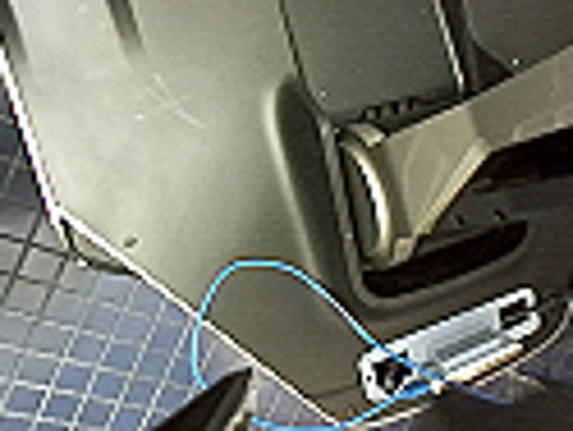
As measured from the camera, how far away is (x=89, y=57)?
33.2 centimetres

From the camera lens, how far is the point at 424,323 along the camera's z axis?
41.2cm

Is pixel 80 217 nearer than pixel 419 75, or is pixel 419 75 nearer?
pixel 80 217

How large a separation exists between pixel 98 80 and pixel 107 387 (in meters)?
0.529

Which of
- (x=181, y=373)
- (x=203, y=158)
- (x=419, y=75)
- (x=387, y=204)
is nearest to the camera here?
(x=387, y=204)

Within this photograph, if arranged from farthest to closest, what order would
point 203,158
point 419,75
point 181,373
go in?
1. point 181,373
2. point 419,75
3. point 203,158

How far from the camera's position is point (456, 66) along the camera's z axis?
433 millimetres

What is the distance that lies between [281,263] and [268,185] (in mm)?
71

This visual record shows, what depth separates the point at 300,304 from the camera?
14.88 inches

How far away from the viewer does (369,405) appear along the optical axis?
402 mm

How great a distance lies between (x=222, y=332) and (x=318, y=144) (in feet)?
0.594

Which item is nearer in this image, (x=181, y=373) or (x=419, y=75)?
(x=419, y=75)

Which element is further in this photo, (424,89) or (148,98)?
(424,89)

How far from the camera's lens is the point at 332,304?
0.385 m

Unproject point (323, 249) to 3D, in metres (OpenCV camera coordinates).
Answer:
(0.034, 0.031, 0.370)

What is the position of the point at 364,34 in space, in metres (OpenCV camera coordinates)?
(0.079, -0.182, 0.415)

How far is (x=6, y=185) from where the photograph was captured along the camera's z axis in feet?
1.916

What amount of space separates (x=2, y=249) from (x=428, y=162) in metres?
0.597

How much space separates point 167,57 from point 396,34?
230 mm

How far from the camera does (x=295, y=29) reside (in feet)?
1.320

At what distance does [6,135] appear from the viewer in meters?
0.574

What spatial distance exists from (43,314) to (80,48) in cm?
45.1

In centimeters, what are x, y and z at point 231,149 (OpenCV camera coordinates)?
(-4.7, -5.7, 35.8)
